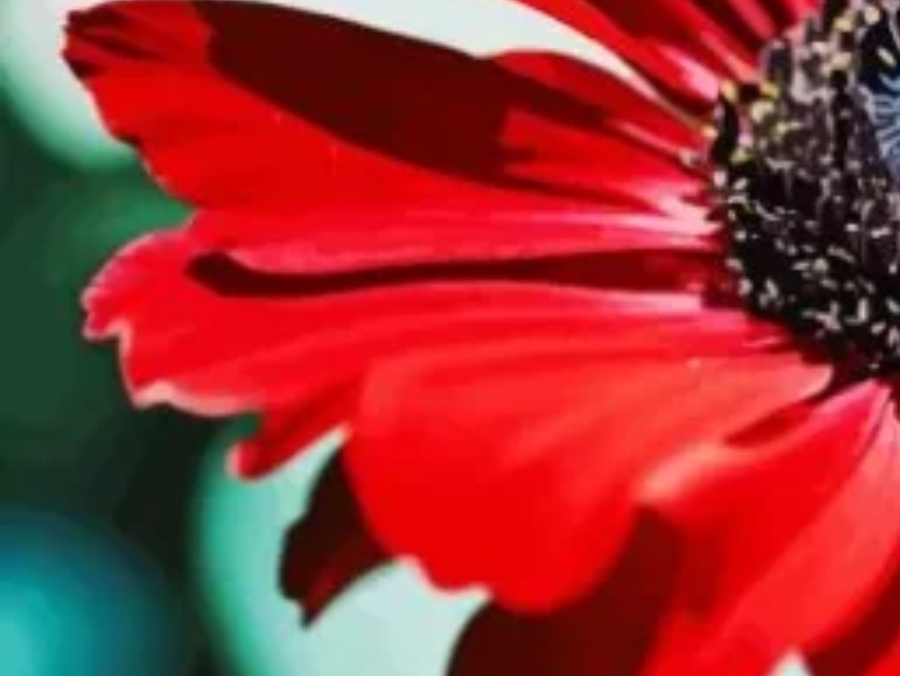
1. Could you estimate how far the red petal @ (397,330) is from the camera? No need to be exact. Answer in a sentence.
I'd estimate 211 millimetres.
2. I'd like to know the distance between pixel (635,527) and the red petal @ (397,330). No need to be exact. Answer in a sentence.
It comes to 17 millimetres.
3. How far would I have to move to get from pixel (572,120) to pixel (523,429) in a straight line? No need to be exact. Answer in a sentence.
I'd say 34 millimetres.
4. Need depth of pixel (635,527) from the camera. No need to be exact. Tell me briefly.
Approximately 200 millimetres.
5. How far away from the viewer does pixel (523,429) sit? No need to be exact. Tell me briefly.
About 205 millimetres.
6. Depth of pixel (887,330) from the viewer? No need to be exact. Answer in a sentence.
It's 227 millimetres away.
